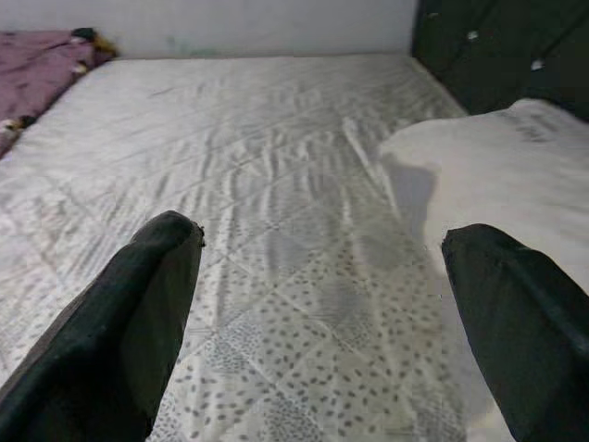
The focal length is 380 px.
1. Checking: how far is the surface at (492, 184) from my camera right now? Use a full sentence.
The camera depth at the surface at (492, 184) is 454 mm.
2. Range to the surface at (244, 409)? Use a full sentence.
The surface at (244, 409) is at a depth of 399 mm.
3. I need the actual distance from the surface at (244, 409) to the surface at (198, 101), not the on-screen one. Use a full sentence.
The direct distance between the surface at (244, 409) and the surface at (198, 101) works out to 826 mm.
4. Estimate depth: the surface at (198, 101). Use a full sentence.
Looking through the camera, the surface at (198, 101) is about 1009 mm away.
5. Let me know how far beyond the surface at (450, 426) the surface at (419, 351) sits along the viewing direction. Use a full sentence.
How much farther the surface at (419, 351) is than the surface at (450, 426) from the camera: 64 mm.
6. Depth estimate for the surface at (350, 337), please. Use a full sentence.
The surface at (350, 337) sits 467 mm from the camera.
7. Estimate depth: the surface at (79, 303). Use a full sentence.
From where the picture was taken, the surface at (79, 303) is about 62 mm away.
